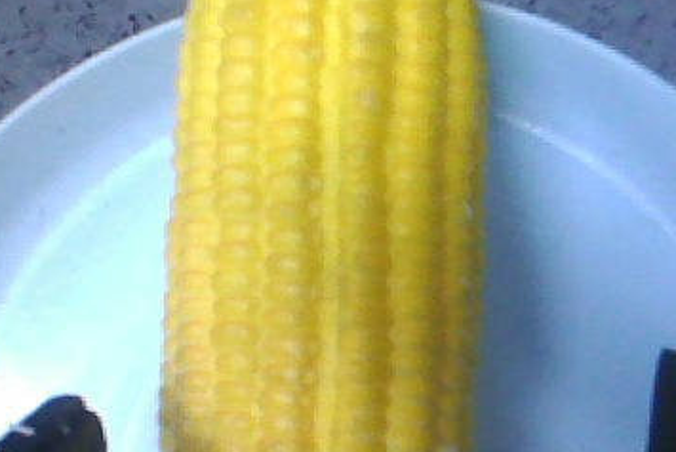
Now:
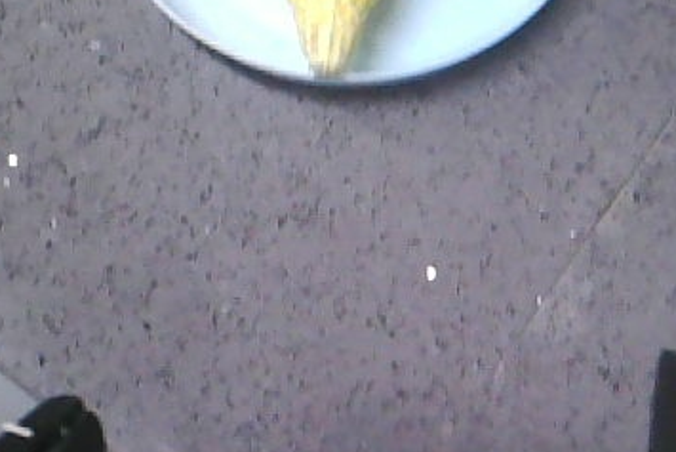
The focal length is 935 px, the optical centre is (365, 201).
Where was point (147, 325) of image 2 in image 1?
out of view
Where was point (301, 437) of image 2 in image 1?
out of view
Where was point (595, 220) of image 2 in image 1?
out of view
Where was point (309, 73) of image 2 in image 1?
out of view
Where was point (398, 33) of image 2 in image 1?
out of view
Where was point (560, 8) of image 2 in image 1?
out of view
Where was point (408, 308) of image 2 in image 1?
out of view
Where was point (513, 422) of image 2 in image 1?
out of view
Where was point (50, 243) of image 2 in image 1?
out of view
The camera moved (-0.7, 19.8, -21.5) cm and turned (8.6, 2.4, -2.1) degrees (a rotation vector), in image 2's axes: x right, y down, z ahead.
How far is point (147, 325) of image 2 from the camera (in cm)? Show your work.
Same point in image 1: out of view, so can't triangulate
Depth by eye: about 31.1 cm
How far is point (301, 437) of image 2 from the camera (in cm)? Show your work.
Same point in image 1: out of view, so can't triangulate
Depth by eye: about 29.8 cm
